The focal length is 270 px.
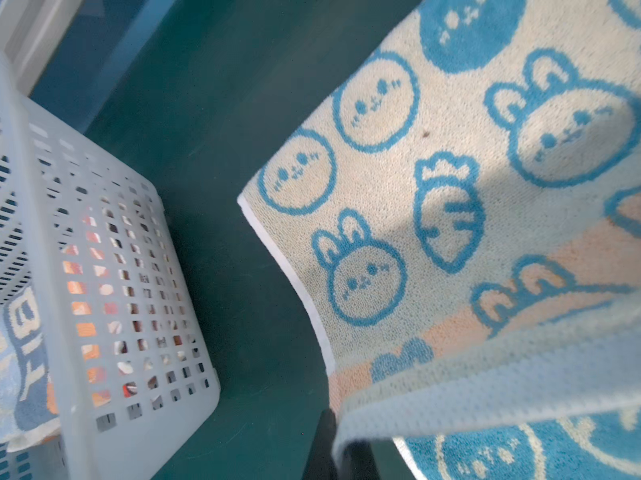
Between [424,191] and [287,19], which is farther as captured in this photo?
[287,19]

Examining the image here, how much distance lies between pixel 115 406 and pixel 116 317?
4.4 cm

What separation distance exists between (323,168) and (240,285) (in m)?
0.105

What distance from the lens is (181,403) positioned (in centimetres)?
17.0

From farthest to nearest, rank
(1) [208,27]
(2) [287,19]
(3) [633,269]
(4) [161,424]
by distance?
1. (1) [208,27]
2. (2) [287,19]
3. (4) [161,424]
4. (3) [633,269]

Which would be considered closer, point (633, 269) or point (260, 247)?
point (633, 269)

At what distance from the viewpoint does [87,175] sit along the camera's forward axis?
7.13 inches

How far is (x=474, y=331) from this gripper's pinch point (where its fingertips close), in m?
0.075

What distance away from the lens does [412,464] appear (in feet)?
0.464

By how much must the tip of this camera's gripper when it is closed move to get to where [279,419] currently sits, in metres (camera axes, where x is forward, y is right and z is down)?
(0.095, -0.034, 0.064)

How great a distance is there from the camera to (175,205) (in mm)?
246

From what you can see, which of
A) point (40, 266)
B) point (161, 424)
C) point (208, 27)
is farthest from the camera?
point (208, 27)

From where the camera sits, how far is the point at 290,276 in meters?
0.180

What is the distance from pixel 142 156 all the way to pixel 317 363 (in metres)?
0.244

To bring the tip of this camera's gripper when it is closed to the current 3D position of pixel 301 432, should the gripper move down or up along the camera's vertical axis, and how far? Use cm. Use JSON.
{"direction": "down", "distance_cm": 6.8}

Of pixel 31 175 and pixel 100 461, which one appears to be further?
pixel 31 175

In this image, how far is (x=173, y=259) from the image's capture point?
0.228 metres

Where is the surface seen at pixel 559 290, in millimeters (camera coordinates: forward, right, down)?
(109, 104, 20)

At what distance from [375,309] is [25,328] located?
313 mm

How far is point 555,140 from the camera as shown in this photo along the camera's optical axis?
11.9cm

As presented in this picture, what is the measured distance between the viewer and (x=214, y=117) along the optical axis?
0.230 m

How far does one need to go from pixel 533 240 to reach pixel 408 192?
63 mm

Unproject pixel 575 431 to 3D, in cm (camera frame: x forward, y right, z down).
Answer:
(10.5, 11.0, 7.7)

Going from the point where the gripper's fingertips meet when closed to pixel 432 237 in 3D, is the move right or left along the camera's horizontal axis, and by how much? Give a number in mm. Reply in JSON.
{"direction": "right", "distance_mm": 55}

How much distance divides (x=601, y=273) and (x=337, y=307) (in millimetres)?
125

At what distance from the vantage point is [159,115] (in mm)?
262

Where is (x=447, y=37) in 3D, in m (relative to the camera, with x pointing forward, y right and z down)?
(0.142, 0.068, -0.101)
